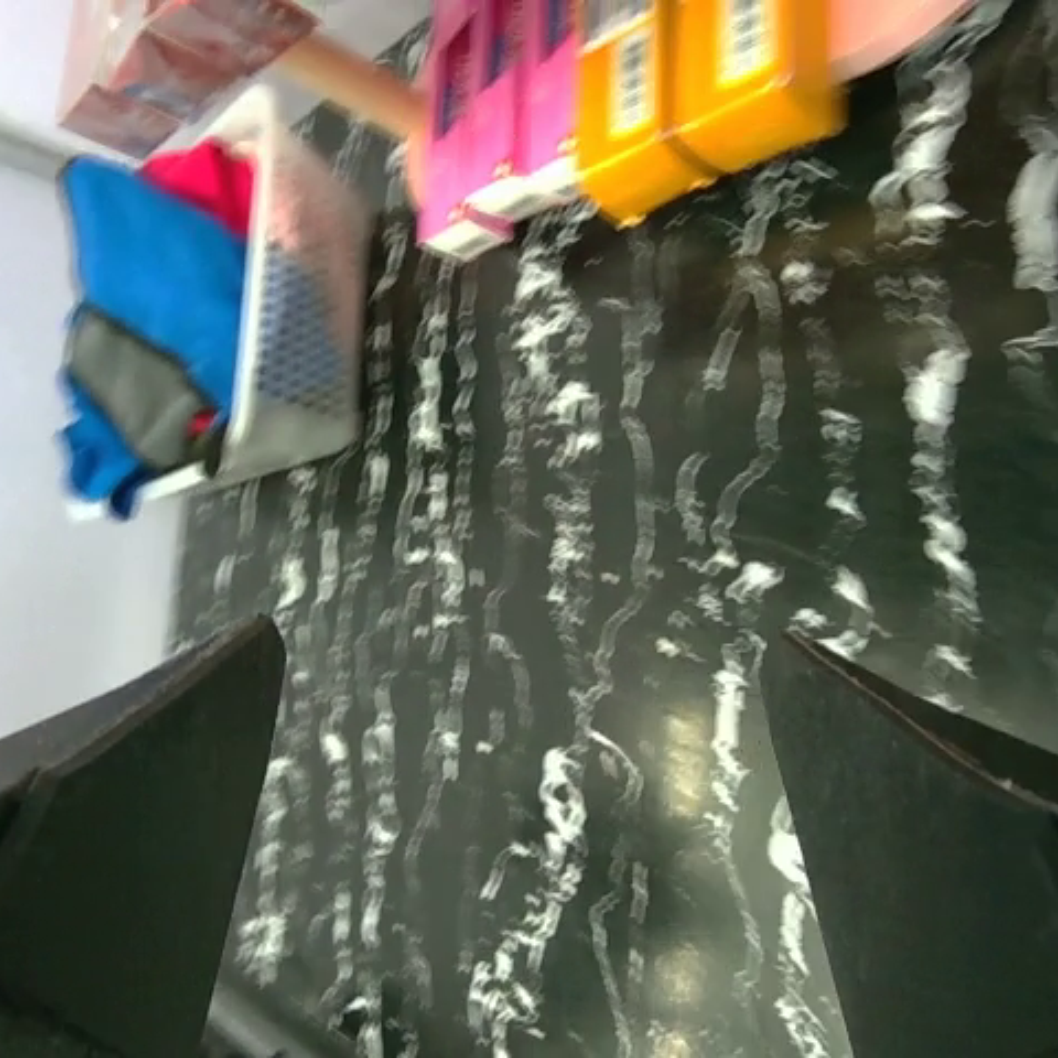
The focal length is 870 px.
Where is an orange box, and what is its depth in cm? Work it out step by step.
Location: (757, 98)
Edges: (673, 85), (838, 85)
Apparent size = 838 - 673 = 165 px
Actual size: about 6.3 cm
Depth = focal length * actual size / apparent size = 870 * 6.3 / 165 = 33.2 cm
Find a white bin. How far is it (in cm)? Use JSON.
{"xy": [296, 413], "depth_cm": 56.2}
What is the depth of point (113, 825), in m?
0.091
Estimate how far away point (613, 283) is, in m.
0.448
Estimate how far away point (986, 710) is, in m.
0.291
